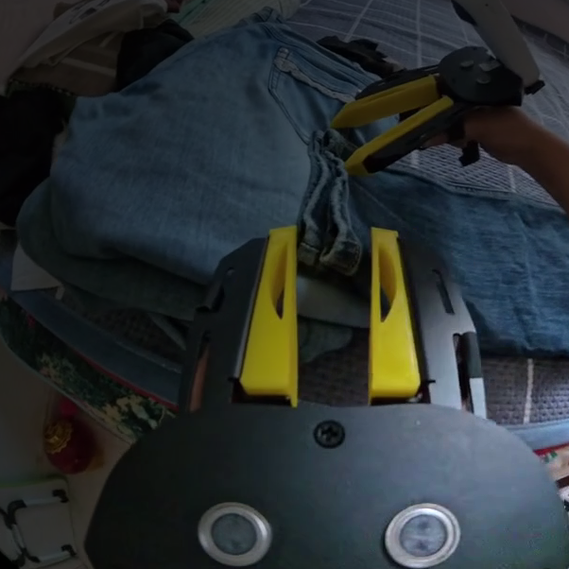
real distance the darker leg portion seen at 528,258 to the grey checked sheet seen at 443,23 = 101.8 cm.
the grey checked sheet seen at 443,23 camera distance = 54.6 cm.
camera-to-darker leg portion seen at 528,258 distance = 28.1 cm.
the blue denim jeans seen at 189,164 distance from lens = 16.6 cm.
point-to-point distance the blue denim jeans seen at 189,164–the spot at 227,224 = 5.2 cm.
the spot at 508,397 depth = 23.2 cm.
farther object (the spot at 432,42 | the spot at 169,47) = The spot at 432,42.
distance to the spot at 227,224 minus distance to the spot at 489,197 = -14.9 cm.
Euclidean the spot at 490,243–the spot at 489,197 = 8.8 cm.
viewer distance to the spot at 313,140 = 25.9 cm.
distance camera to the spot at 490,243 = 29.0 cm.
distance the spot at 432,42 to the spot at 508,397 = 91.4 cm.
